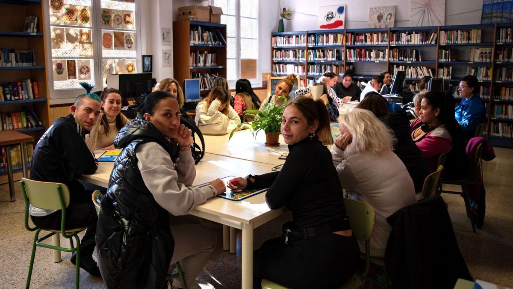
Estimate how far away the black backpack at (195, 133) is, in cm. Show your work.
Opposite edges: (183, 115), (199, 162)
Real size: about 33.2 cm
Size in the image = sqrt((199 - 183)^2 + (162 - 115)^2) = 50 px
Focal length: about 430 px
Depth = focal length * real size / size in the image = 430 * 33.2 / 50 = 285.5 cm
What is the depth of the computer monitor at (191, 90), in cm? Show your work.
Opposite edges: (192, 78), (192, 102)
Real size: about 35.0 cm
Size in the image = 102 - 78 = 24 px
Depth = focal length * real size / size in the image = 430 * 35.0 / 24 = 627.1 cm
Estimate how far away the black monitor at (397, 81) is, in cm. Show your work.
Opposite edges: (400, 70), (395, 93)
Real size: about 36.4 cm
Size in the image = sqrt((400 - 395)^2 + (93 - 70)^2) = 24 px
Depth = focal length * real size / size in the image = 430 * 36.4 / 24 = 652.2 cm
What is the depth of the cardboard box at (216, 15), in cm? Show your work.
Opposite edges: (215, 6), (215, 23)
Real size: about 30.5 cm
Size in the image = 23 - 6 = 17 px
Depth = focal length * real size / size in the image = 430 * 30.5 / 17 = 771.5 cm
